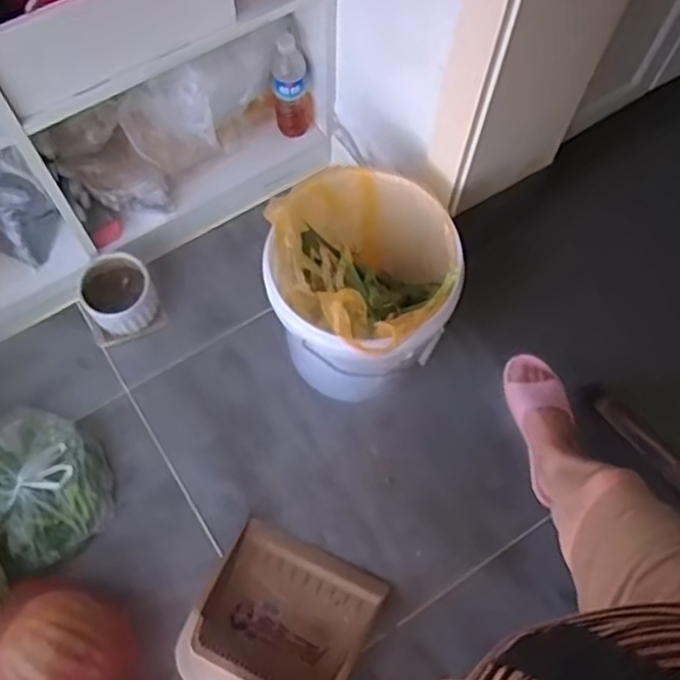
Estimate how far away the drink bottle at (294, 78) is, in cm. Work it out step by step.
Edge pixels: (283, 32), (298, 137)
Real size ~ 18.9 cm
Size in the image = sqrt((298 - 283)**2 + (137 - 32)**2) = 106 px
Focal length ~ 700 px
Distance = focal length * real size / size in the image = 700 * 18.9 / 106 = 124.8 cm
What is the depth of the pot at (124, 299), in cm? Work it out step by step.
Edge pixels: (119, 252), (119, 336)
Real size ~ 14.8 cm
Size in the image = 336 - 252 = 84 px
Distance = focal length * real size / size in the image = 700 * 14.8 / 84 = 123.3 cm
